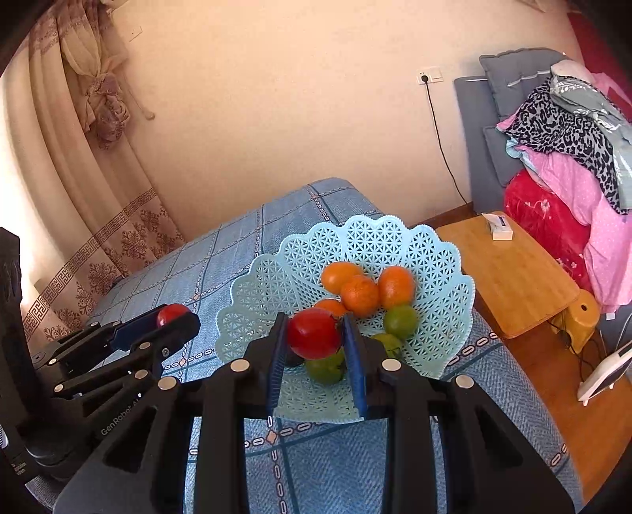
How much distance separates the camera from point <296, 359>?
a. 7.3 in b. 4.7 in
a
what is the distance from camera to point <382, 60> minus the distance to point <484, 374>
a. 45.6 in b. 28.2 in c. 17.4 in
b
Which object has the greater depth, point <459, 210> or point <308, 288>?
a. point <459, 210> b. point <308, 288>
a
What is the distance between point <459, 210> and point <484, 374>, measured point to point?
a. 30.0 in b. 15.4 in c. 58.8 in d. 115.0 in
c
